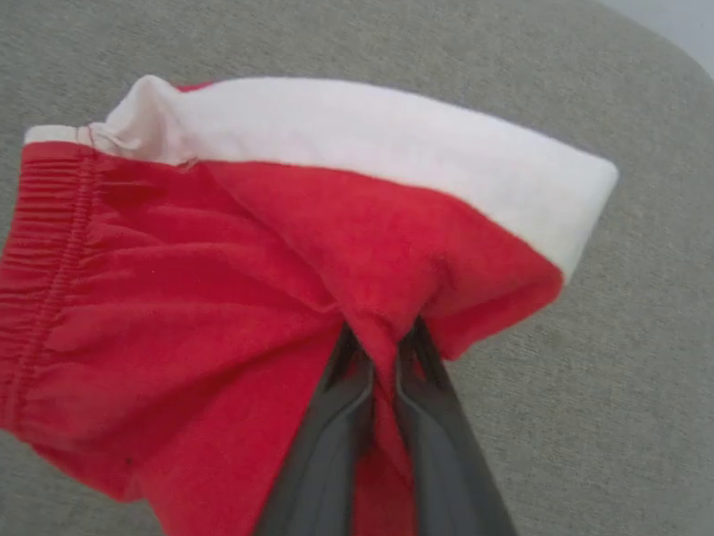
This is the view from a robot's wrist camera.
Is point x=97, y=341 in front of point x=395, y=14, as seen from the camera?
Answer: Yes.
Is point x=711, y=373 in front of the gathered waist at x=52, y=248, as seen from the camera?
Answer: No.
Is point x=47, y=477 in front of point x=655, y=220, as seen from the camera?
Answer: Yes.
